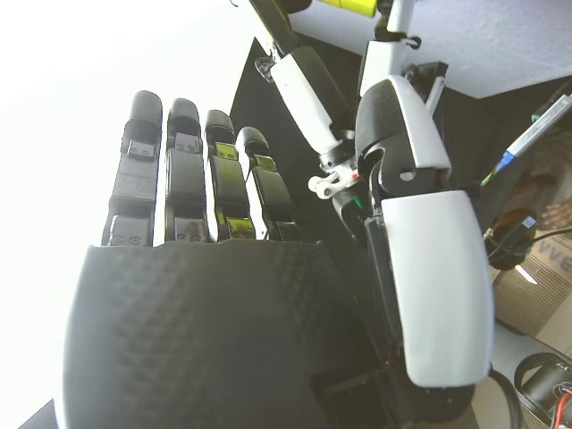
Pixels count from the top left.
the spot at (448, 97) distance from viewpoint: 33 inches.
